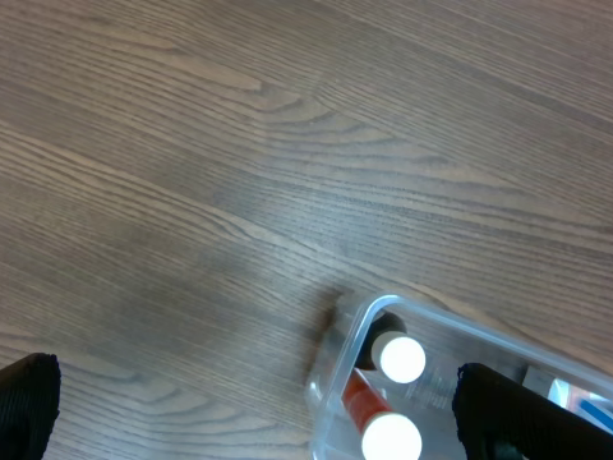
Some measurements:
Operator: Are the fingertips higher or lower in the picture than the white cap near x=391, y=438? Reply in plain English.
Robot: The fingertips are higher in the picture.
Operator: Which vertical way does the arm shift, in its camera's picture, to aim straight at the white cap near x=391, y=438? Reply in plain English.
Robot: Going by the hand-eye camera, the hand must shift toward the white cap near x=391, y=438 down.
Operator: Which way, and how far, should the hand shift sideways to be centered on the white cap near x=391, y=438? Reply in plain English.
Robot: Seen from the wrist camera, the white cap near x=391, y=438 is offset from the fingertips by 3 in right.
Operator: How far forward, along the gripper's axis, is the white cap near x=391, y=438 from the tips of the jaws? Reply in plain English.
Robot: The remaining forward travel before the fingers are even with the white cap near x=391, y=438 is 4 in.
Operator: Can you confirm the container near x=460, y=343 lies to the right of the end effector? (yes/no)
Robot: Yes.
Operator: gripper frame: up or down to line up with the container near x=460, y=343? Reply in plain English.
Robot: For pointing at the container near x=460, y=343, the required vertical shift in the end effector's frame is down.
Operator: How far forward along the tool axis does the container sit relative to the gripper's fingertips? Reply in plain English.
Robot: Along where the gripper points, the separation between its tips and the container is 9 in.
